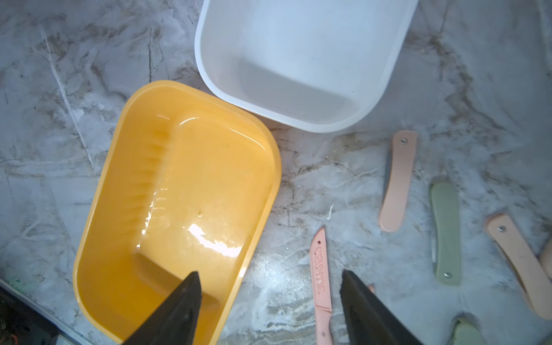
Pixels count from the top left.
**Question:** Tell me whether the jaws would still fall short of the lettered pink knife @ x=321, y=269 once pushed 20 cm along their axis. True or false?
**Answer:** False.

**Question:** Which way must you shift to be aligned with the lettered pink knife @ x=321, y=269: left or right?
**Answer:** right

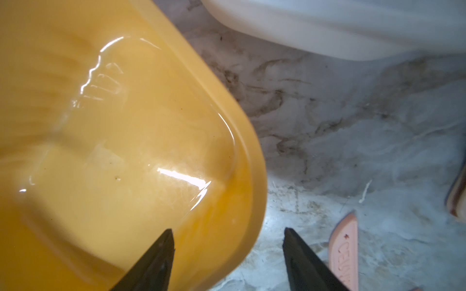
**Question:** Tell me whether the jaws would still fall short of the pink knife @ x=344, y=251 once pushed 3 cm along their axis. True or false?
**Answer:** False.

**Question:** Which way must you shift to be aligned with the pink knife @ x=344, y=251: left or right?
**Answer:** right

